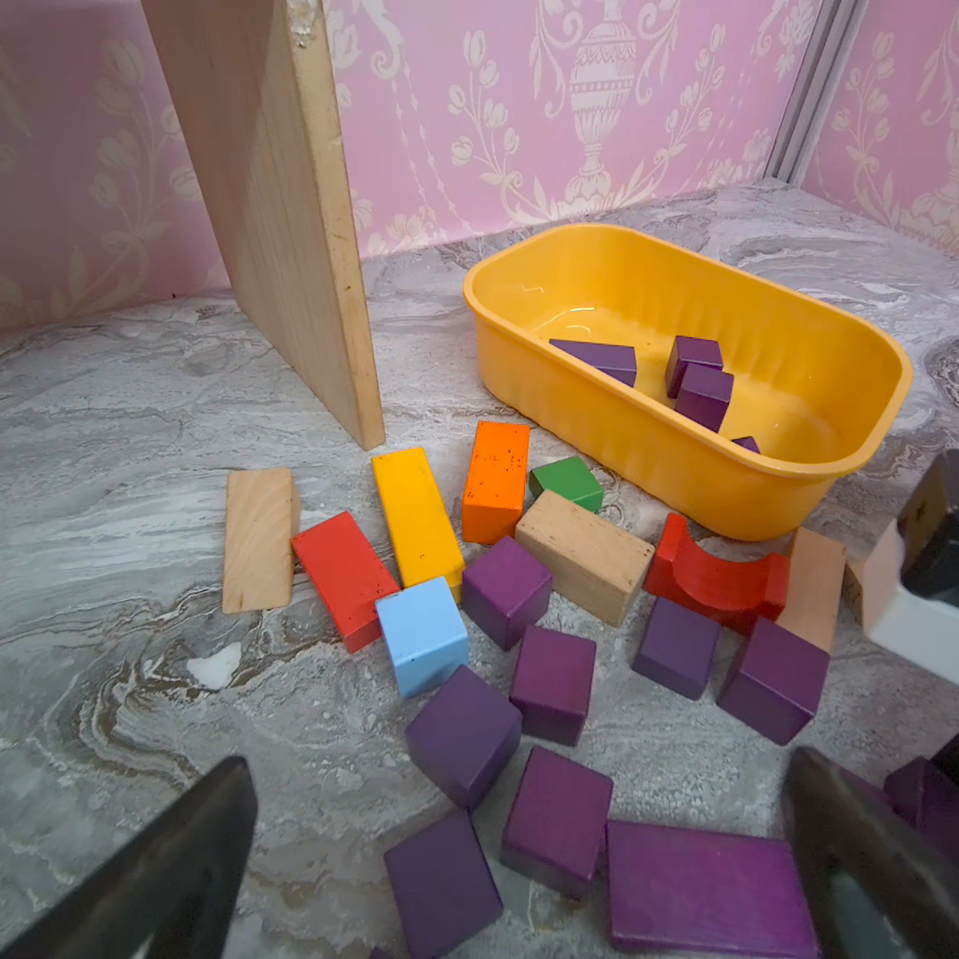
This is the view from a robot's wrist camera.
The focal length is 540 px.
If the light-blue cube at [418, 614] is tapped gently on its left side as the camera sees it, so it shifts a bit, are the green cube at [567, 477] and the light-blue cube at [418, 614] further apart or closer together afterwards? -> closer together
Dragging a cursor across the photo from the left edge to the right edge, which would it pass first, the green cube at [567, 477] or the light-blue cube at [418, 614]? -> the light-blue cube
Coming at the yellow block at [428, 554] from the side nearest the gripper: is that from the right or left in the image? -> right
